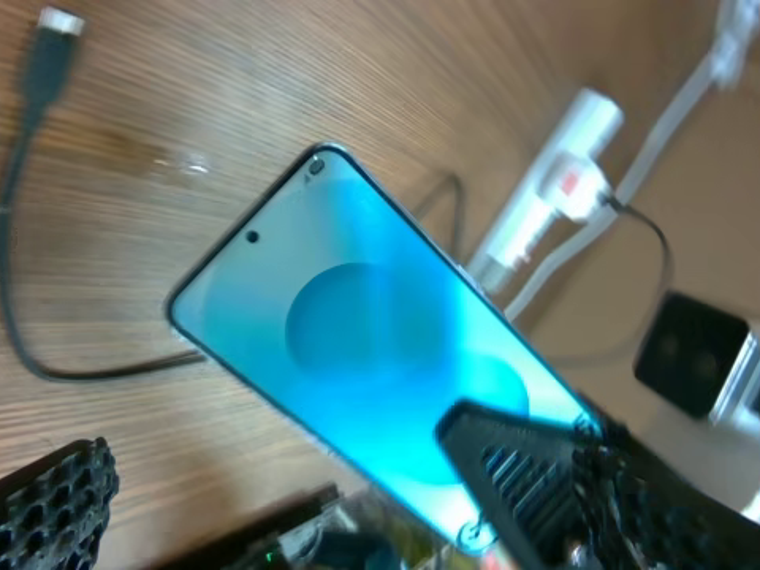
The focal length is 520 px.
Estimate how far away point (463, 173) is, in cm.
38.9
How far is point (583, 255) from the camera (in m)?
0.78
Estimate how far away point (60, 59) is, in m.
0.16
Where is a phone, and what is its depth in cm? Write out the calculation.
Position in the image: (326, 303)
Opposite edges: (307, 430), (464, 273)
Span in the image = √((464 - 307)² + (430 - 273)²) = 222 px
Actual span ≈ 6.9 cm
Distance from the camera = focal length × actual span / span in the image = 520 × 6.9 / 222 = 16.2 cm
